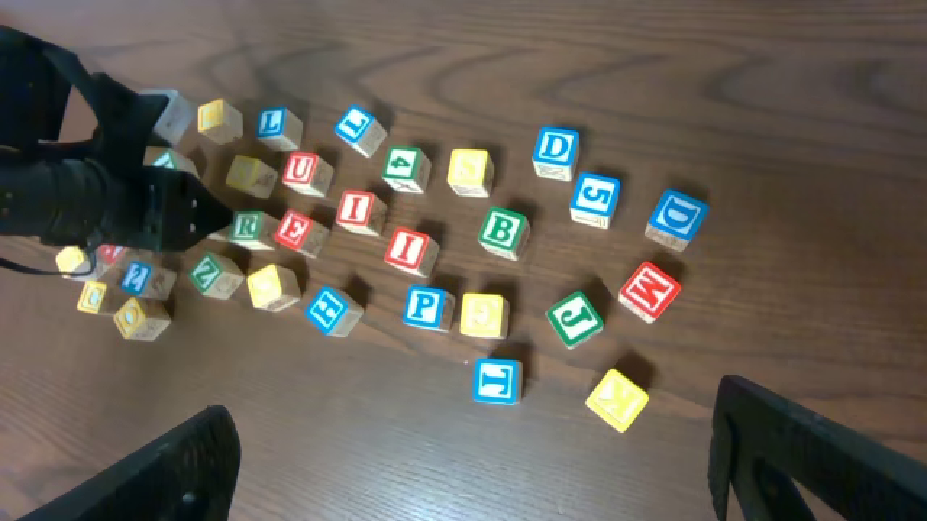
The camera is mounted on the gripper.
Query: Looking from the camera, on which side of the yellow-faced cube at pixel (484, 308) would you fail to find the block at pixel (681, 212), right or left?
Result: left
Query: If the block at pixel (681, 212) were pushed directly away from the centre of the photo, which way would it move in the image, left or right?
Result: right
